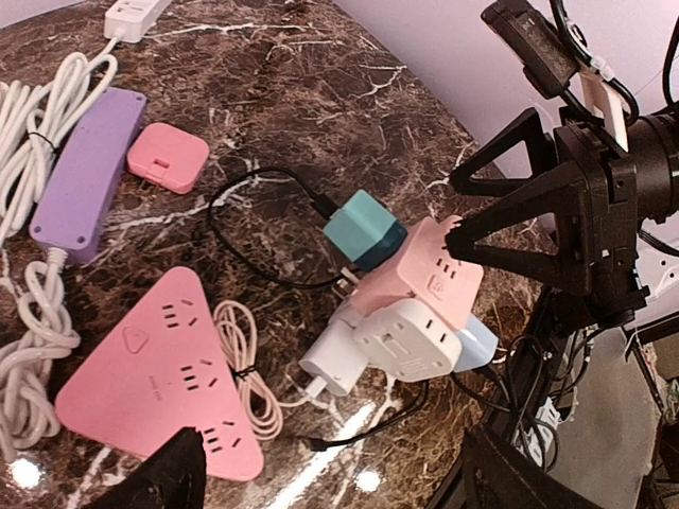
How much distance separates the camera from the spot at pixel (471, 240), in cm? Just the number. 17.7
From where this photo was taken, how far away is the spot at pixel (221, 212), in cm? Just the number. 30.2
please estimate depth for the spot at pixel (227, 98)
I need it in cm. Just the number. 35.9
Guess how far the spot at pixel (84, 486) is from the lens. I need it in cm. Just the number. 17.1
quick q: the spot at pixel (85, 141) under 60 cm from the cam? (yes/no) yes
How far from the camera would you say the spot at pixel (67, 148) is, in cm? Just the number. 22.7
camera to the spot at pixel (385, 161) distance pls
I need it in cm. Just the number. 42.4
